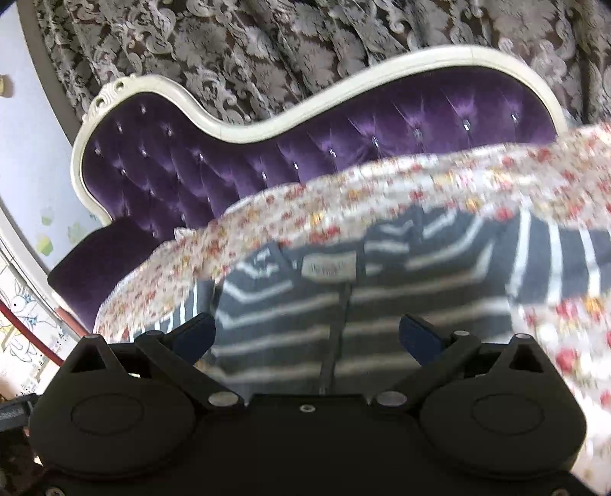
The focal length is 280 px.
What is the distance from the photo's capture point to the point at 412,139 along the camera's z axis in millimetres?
481

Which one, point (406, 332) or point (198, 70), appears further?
point (198, 70)

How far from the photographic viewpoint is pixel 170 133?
0.674m

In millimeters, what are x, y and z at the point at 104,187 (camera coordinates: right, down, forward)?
(-621, -189, 688)

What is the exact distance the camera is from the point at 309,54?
0.487m

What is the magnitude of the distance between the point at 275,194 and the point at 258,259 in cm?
26.4

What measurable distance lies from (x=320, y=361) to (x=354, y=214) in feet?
0.840

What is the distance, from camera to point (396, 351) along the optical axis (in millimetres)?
216

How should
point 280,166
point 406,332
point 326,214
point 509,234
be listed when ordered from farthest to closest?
point 280,166
point 326,214
point 509,234
point 406,332

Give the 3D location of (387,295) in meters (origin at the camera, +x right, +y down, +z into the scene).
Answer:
(0.076, 0.044, 0.270)

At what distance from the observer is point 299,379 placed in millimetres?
239

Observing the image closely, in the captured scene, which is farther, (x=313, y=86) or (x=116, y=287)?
(x=116, y=287)

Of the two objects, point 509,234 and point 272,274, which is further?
point 272,274

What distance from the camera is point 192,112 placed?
659 millimetres

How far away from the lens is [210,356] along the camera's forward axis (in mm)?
304

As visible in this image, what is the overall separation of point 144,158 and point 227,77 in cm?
33.2

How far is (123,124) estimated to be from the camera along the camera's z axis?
0.652 meters

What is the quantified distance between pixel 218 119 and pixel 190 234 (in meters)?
0.334

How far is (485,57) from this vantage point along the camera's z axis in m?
0.354

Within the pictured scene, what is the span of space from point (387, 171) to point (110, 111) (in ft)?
2.715

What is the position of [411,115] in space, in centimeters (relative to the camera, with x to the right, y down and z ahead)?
(18.7, -24.6, 45.8)

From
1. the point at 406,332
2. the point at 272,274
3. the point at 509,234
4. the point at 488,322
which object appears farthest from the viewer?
the point at 272,274

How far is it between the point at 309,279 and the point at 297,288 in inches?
0.69
